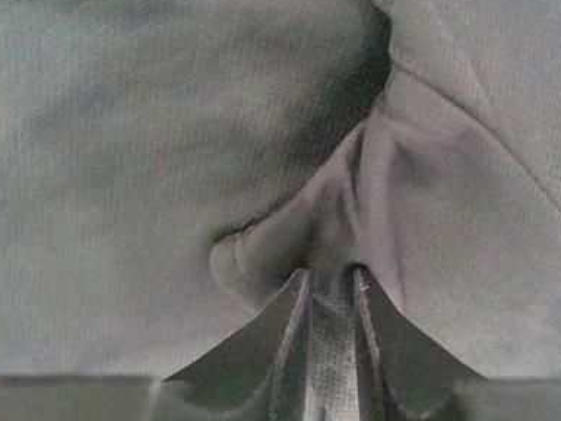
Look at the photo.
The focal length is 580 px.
which farther the spot at (222,319) or the spot at (142,186) ... The spot at (222,319)
distance from camera to the spot at (295,43) ... 12 centimetres
Distance (the spot at (222,319), the spot at (173,186)) ... 4 centimetres
